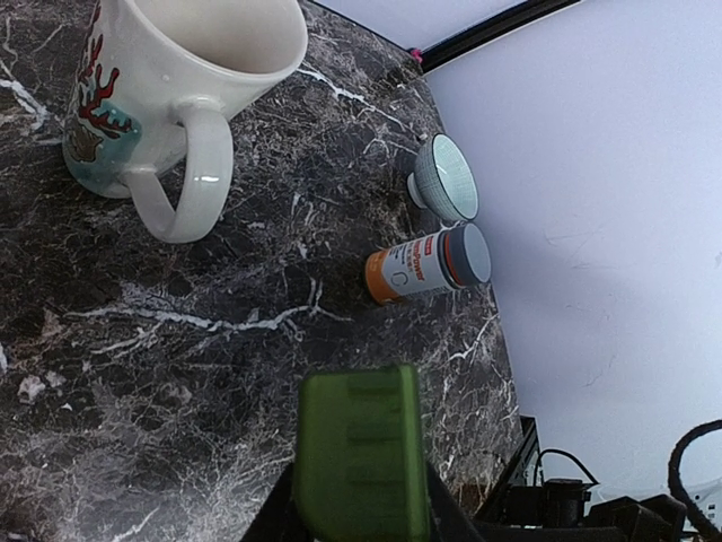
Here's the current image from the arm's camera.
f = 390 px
So how far away from us is the surface at <100, 290> in this picture? -> Looks like 18.8 centimeters.
I need to know: is the surface at <653, 158> over 20 centimeters from the camera? Reply YES or NO. -> YES
Estimate how far the surface at <42, 470> lies from the surface at <237, 66> in the physical scene. -> Close to 22.8 centimeters.
Let me know whether the surface at <237, 66> is farther from the camera than 10 centimeters. Reply YES or NO. -> YES
Compared with the surface at <526, 350>, is the surface at <565, 139> farther from the camera? Reply YES or NO. -> NO
